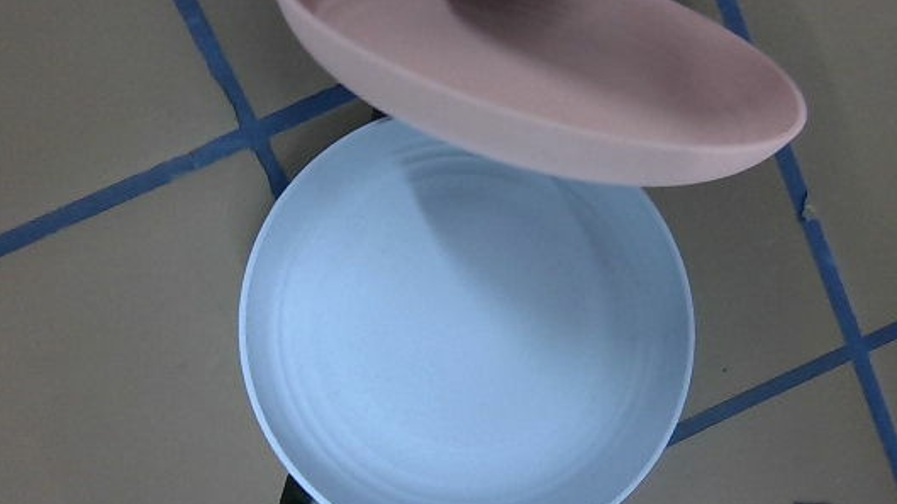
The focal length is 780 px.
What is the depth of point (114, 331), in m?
0.381
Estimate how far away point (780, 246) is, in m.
0.410
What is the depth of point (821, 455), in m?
0.434
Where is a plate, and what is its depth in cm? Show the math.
Location: (467, 328)
Edges: (243, 291), (679, 414)
Span in pixels = sqrt((679 - 243)^2 + (414 - 291)^2) = 453 px
True span ≈ 20.8 cm
Depth = focal length * true span / span in pixels = 780 * 20.8 / 453 = 35.8 cm
